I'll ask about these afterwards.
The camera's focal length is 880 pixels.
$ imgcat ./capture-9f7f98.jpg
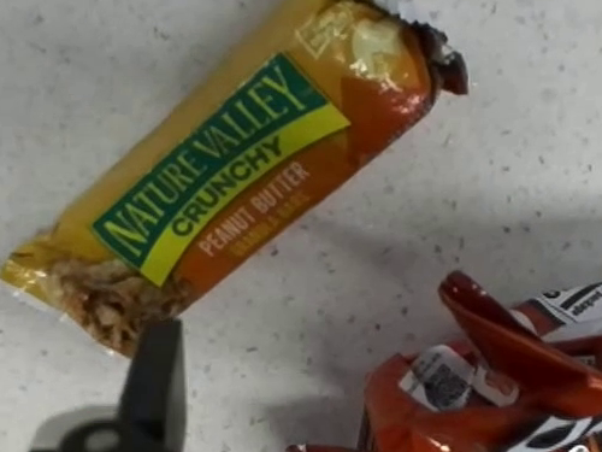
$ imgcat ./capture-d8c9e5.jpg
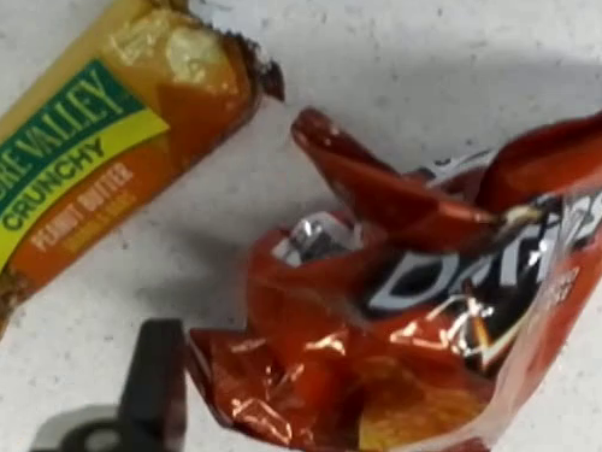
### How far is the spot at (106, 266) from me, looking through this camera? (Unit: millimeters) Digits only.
261

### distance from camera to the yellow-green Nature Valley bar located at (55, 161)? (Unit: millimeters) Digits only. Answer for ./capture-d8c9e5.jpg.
225

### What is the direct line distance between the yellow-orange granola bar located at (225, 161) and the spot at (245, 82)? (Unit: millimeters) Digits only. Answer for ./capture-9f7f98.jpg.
20

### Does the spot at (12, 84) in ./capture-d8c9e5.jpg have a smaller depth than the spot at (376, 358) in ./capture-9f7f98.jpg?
Yes.

